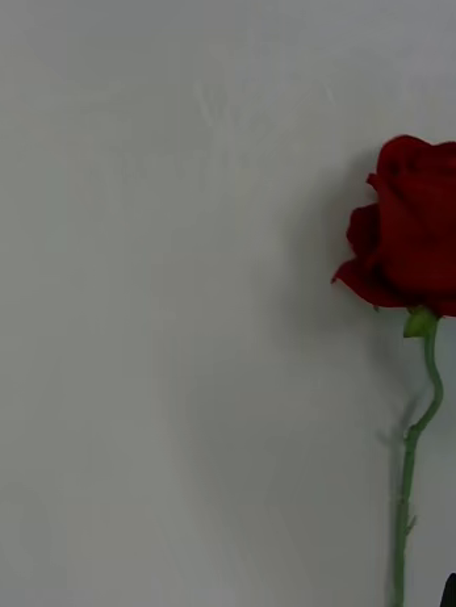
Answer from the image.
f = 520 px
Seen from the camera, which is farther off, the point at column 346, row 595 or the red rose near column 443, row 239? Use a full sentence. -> When the point at column 346, row 595 and the red rose near column 443, row 239 are compared by camera distance, the farther is the point at column 346, row 595.
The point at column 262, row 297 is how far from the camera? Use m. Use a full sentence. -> The point at column 262, row 297 appears at a camera distance of 0.253m.
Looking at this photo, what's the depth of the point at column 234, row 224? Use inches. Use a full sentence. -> The point at column 234, row 224 sits 9.7in from the camera.
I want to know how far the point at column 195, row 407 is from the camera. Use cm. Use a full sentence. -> Along the camera's viewing axis, the point at column 195, row 407 is 25.2cm out.
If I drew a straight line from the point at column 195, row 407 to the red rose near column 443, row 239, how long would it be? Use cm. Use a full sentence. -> In the real scene, the point at column 195, row 407 and the red rose near column 443, row 239 are separated by 13.5cm, point to point.
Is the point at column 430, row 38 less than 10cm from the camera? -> no
